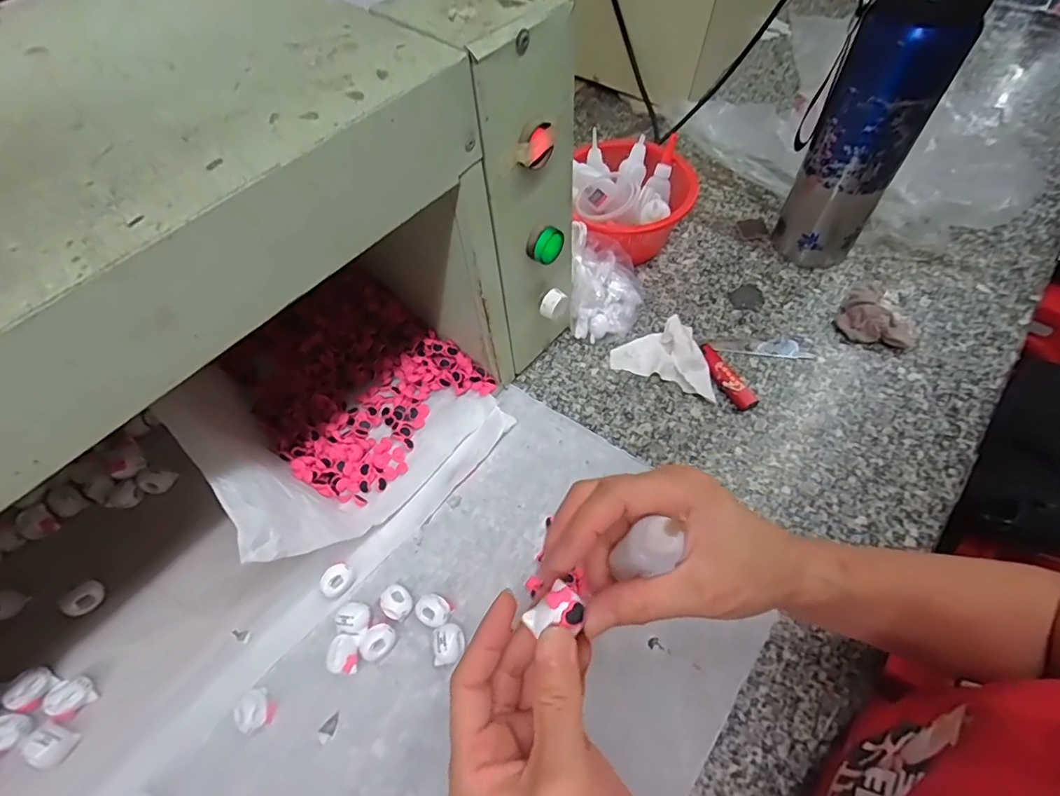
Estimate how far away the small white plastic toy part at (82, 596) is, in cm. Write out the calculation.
Edges: (62, 613), (104, 585)
Real size ~ 3.7 cm
Size in the image = sqrt((104 - 62)**2 + (613 - 585)**2) = 50 px
Focal length ~ 510 px
Depth = focal length * real size / size in the image = 510 * 3.7 / 50 = 37.7 cm
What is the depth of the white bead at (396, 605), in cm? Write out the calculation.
Edges: (384, 590), (408, 615)
Real size ~ 2.6 cm
Size in the image = sqrt((408 - 384)**2 + (615 - 590)**2) = 35 px
Depth = focal length * real size / size in the image = 510 * 2.6 / 35 = 37.9 cm
